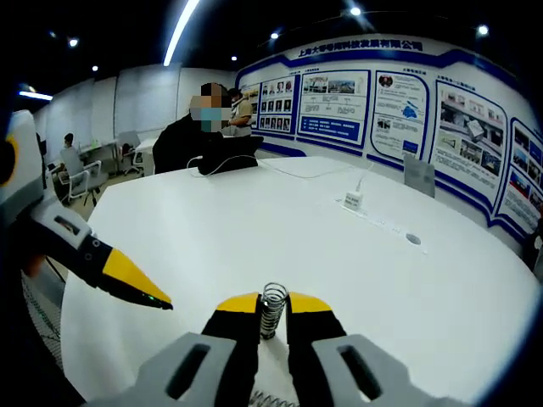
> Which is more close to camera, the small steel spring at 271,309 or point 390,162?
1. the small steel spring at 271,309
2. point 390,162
1.
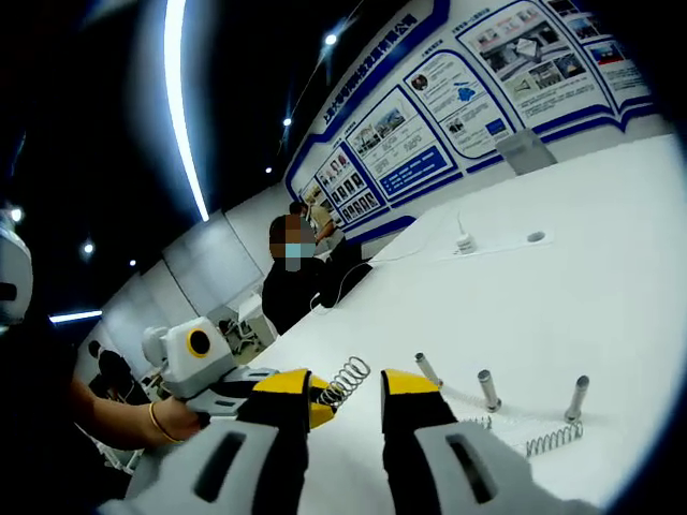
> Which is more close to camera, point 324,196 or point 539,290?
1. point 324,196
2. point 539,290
2.
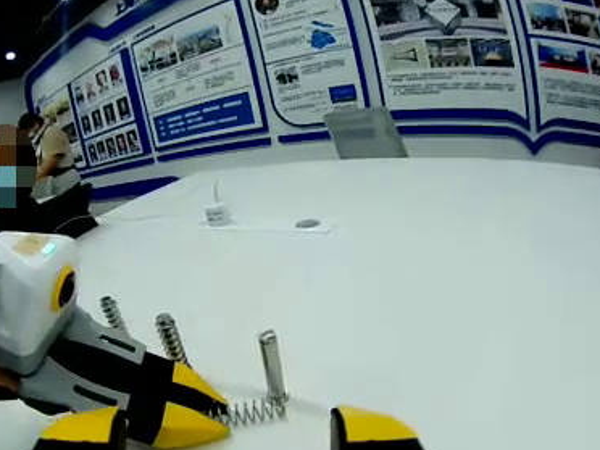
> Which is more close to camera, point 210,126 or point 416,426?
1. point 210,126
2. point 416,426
2.
